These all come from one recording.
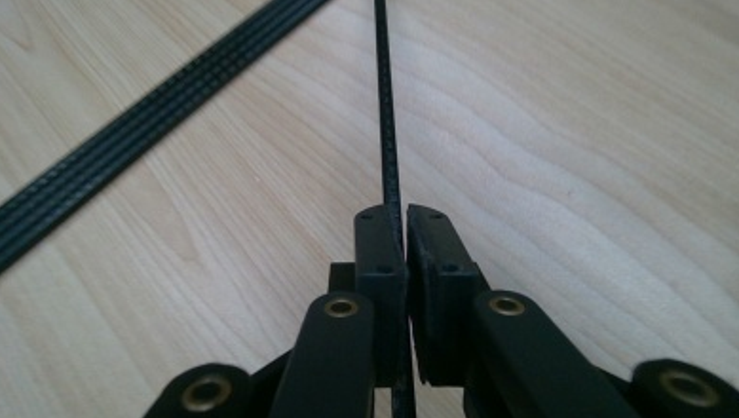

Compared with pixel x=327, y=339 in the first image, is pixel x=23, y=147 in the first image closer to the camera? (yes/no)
no

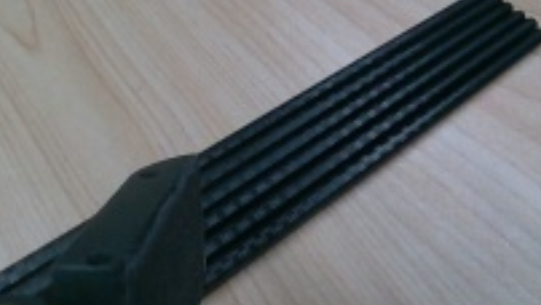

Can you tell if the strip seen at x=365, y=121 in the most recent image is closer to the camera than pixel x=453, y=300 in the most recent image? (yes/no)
no

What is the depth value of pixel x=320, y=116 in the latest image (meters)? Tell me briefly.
Depth: 0.161 m.

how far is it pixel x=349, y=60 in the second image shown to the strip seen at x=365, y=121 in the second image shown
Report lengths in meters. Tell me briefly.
Around 0.025 m, point to point.

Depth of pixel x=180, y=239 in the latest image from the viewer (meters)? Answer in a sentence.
Its depth is about 0.083 m.

